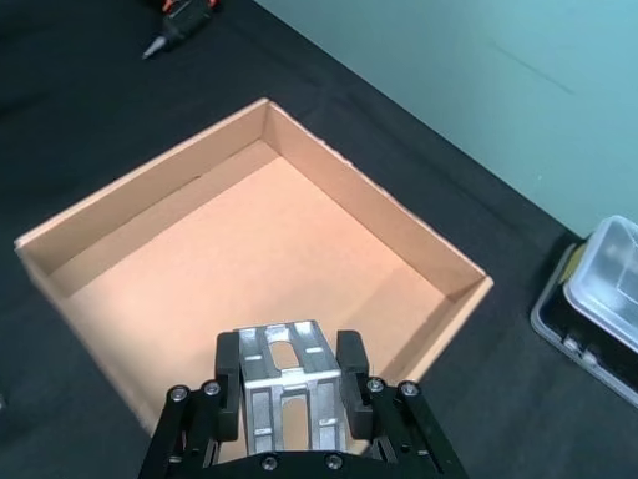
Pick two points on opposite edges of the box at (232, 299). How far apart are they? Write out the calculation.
True size ~ 20.9 cm
Endpoints: (106, 373), (398, 203)
Size in the image = sqrt((398 - 106)**2 + (373 - 203)**2) = 338 px
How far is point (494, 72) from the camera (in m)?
0.66
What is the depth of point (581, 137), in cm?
61.3
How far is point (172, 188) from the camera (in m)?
0.35
